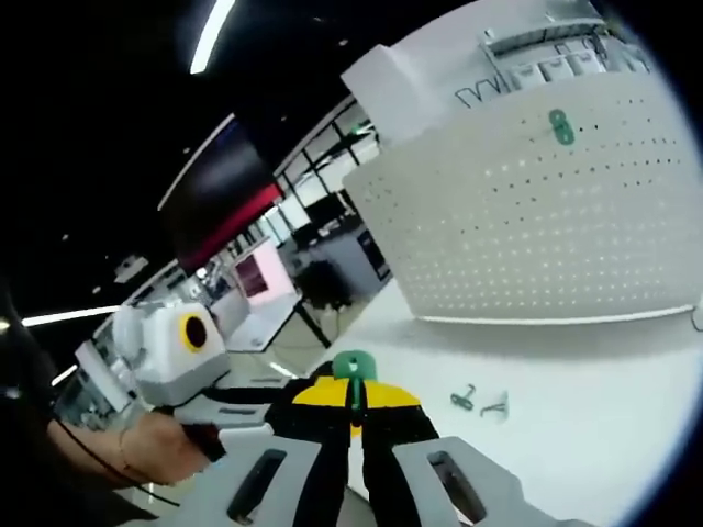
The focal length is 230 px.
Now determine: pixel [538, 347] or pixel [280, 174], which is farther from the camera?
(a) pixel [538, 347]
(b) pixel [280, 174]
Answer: b
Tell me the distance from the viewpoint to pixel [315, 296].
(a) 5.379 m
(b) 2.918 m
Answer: b
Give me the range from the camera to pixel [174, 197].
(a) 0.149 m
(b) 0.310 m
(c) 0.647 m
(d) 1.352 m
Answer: c
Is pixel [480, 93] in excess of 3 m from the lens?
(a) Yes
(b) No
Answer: b
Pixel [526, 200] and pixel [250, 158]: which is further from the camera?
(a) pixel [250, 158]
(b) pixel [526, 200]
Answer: a
